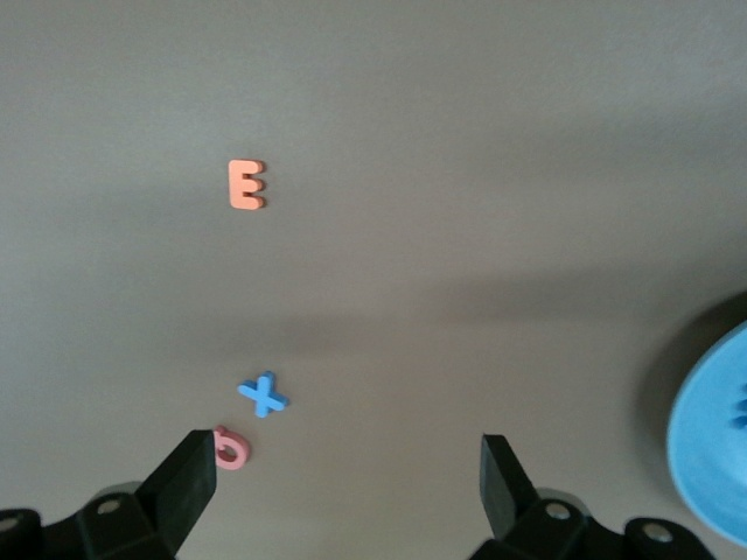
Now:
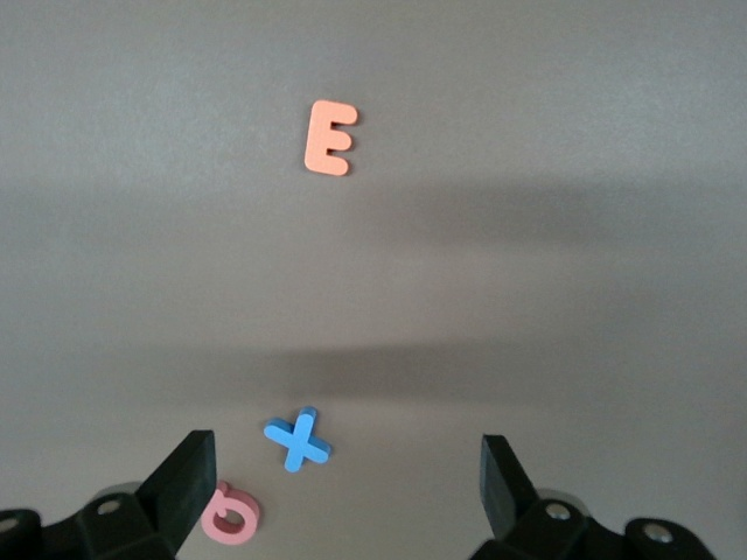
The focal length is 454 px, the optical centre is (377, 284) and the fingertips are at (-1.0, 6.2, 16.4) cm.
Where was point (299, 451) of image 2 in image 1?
[264, 403]
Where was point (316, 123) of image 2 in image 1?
[233, 175]
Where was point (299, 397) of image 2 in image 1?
[258, 364]
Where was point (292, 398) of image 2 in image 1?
[254, 365]
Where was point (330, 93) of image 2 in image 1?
[241, 152]
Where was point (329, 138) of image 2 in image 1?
[243, 185]
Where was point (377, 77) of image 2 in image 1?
[272, 137]
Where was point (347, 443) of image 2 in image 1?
[301, 396]
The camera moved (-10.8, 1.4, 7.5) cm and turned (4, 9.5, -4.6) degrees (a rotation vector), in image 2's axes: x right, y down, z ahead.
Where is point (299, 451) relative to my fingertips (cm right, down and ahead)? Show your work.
In image 1: (264, 403)
Lens distortion: small
Without the rotation = (264, 403) rotated by (-4, -9.5, 4.6) degrees = (165, 432)
Disparity in x = 165 - 299 = -134 px
Pixels from centre = 165 - 377 = -212 px
Depth = (focal length * move right - pixels from centre * move ahead) / disparity = (454 * (-10.8) - (-212) * 7.5) / (-134) = (-4903.2 - (-1590)) / (-134) = -3313.2 / (-134) = 24.7 cm
Right of the camera = (x - centre x) * depth / focal length = (299 - 377) * 24.7 / 454 = -4.2 cm
Down from the camera = (y - centre y) * depth / focal length = (451 - 284) * 24.7 / 454 = 9.1 cm
Offset = (right, down, depth) - fingertips = (-4.2, 9.1, 24.7) - (-1.0, 6.2, 16.4) = (-3.2, 2.9, 8.3) cm
Between the fingers? no
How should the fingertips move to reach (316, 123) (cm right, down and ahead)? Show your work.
In image 1: (233, 175)
Lens distortion: small
Without the rotation = (233, 175) rotated by (-4, -9.5, 4.6) degrees = (157, 187)
Disparity in x = 157 - 316 = -159 px
Pixels from centre = 157 - 377 = -220 px
Depth = (focal length * move right - pixels from centre * move ahead) / disparity = (454 * (-10.8) - (-220) * 7.5) / (-159) = (-4903.2 - (-1650)) / (-159) = -3253.2 / (-159) = 20.5 cm
Right of the camera = (x - centre x) * depth / focal length = (316 - 377) * 20.5 / 454 = -2.8 cm
Down from the camera = (y - centre y) * depth / focal length = (123 - 284) * 20.5 / 454 = -7.3 cm
Offset = (right, down, depth) - fingertips = (-2.8, -7.3, 20.5) - (-1.0, 6.2, 16.4) = (-1.8, -13.5, 4.1) cm
Between the fingers? no
